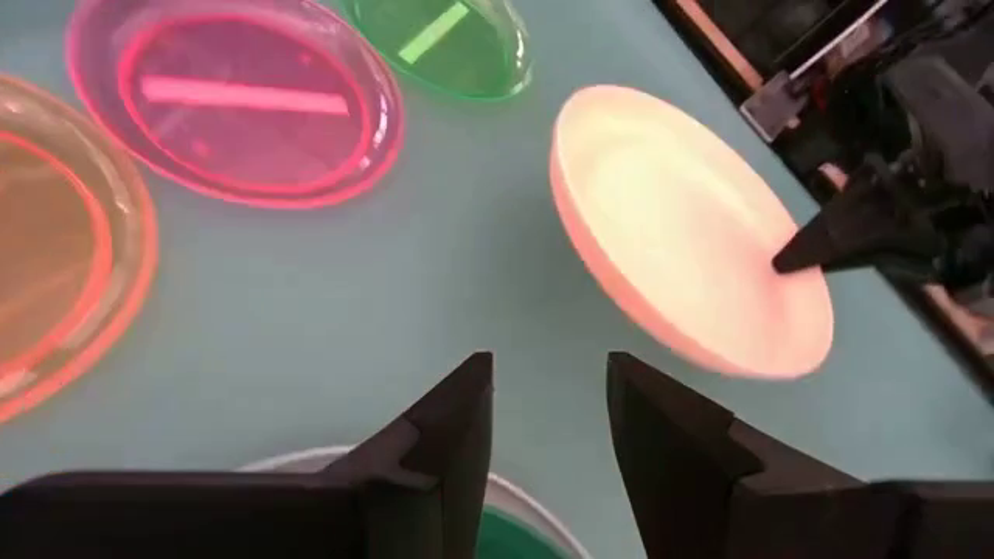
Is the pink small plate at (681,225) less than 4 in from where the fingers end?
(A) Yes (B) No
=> (B)
